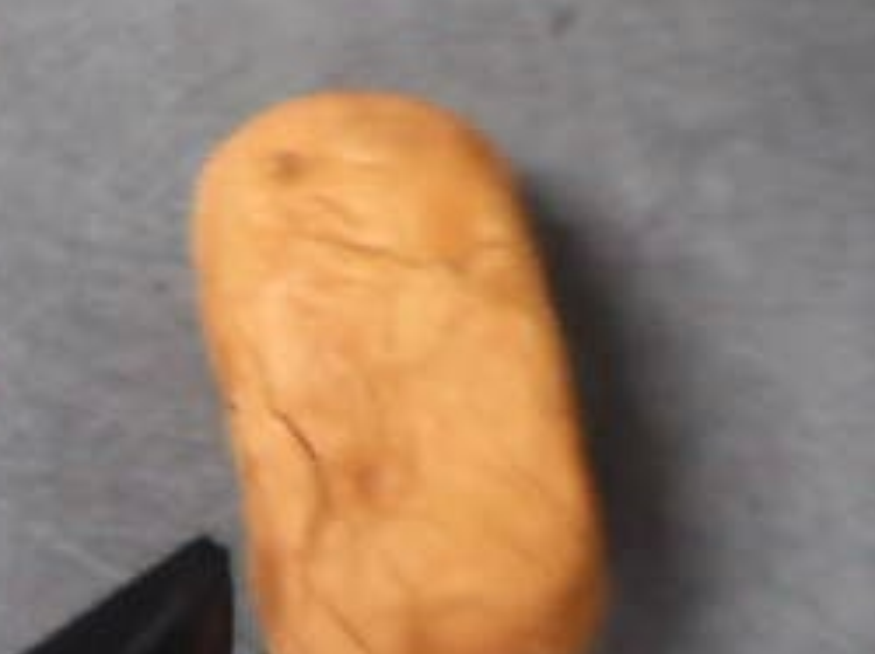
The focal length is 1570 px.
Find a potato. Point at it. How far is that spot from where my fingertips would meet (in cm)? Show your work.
Where the fingertips would meet: pixel (608, 586), depth ~ 12.3 cm
Potato: pixel (376, 309), depth ~ 20.6 cm
Ahead = object depth - fingertip depth = 20.6 - 12.3 = 8.3 cm
Right of the fingertips ~ -3.0 cm
Down from the fingertips ~ -1.6 cm
Straight-line distance = sqrt(ahead**2 + right**2 + down**2) = sqrt(8.3**2 + (-3.0)**2 + (-1.6)**2) = 9.0 cm
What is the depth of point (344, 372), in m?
0.203
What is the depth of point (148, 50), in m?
0.269
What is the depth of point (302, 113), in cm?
22.0
